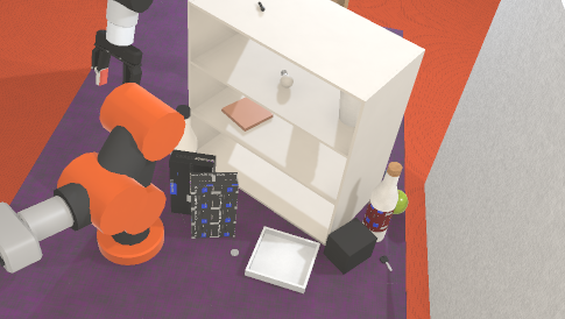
From the viewpoint of this photo, the bottle seen at (383, 201) is 130 centimetres away.
From the viewpoint of this photo, the tray seen at (282, 260) is 134 centimetres away.
From the viewpoint of this photo, the box seen at (213, 204) is 128 centimetres away.
From the viewpoint of this photo, the tile seen at (246, 113) is 143 centimetres away.
From the viewpoint of this photo, the point at (340, 226) is 139 centimetres away.
From the viewpoint of this photo, the point at (214, 204) is 128 centimetres away.
The 3D distance between the tray seen at (282, 260) and the tile seen at (246, 113) comes to 36 centimetres.
